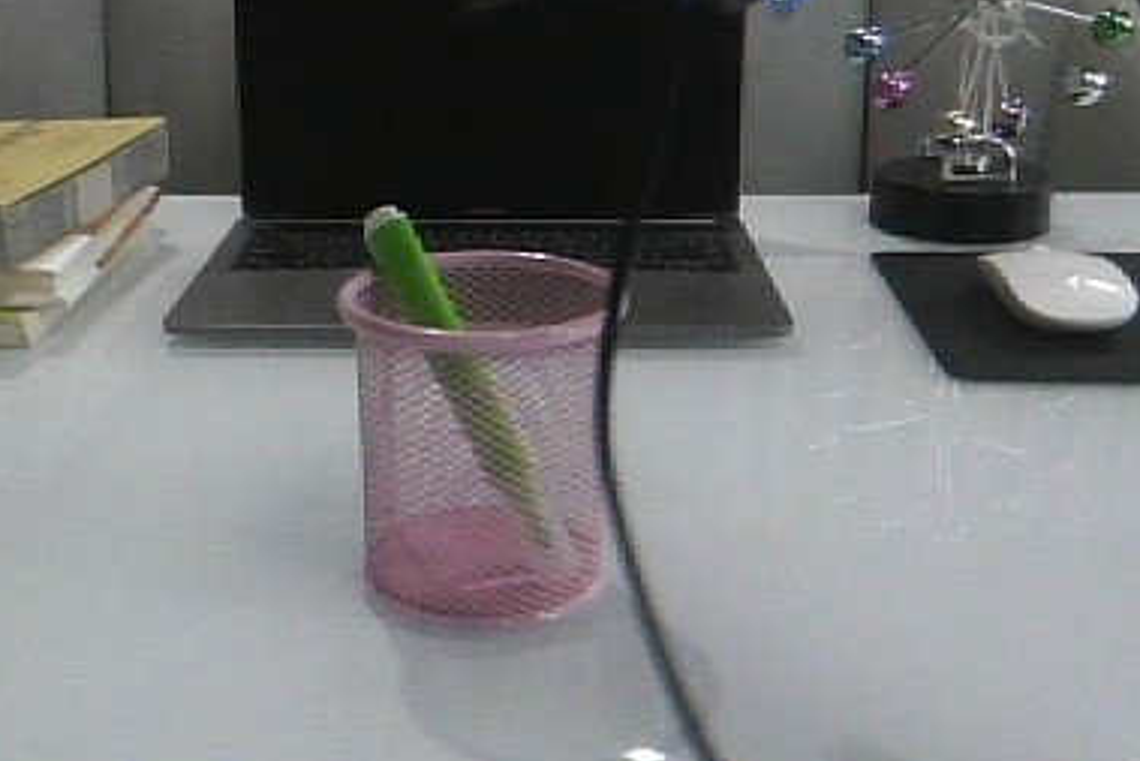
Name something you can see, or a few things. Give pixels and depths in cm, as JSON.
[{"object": "white computer mouse", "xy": [1078, 290], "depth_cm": 70.5}, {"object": "bottom pale book", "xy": [16, 329], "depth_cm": 70.5}, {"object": "middle white book", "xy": [52, 275], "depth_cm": 71.3}]
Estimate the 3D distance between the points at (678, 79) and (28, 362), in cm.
41.2
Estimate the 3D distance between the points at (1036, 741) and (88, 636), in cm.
28.6
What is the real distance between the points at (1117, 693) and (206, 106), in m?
0.99
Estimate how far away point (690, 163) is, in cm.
88.3
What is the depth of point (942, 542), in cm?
52.1
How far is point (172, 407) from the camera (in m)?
0.65
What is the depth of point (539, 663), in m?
0.45
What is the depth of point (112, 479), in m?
0.58
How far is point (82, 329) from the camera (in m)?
0.74
